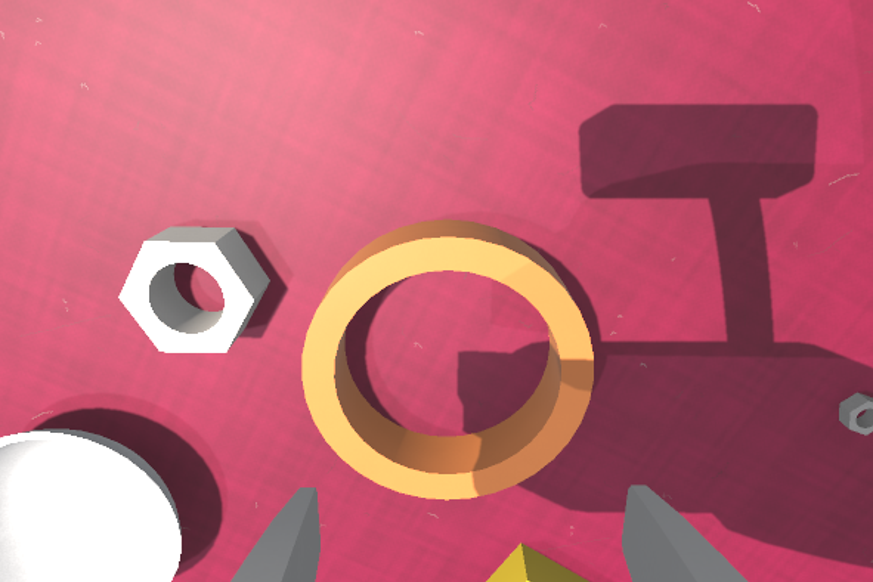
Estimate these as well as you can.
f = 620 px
The left-right offset of the spot at pixel column 587, row 163 with respect to the end effector is 1.7in right.
The lateral and vertical move bringing the gripper in line with the bowl at column 68, row 523 is 6.2in left and 3.4in down.
The left/right gap between the gripper fingers and the nut at column 172, row 309 measures 3.8in left.
From the viewpoint of this photo, the nut at column 172, row 309 is 8.4in away.
You point straight at the spot at pixel column 43, row 33 after moving 5.1in left and 3.9in up.
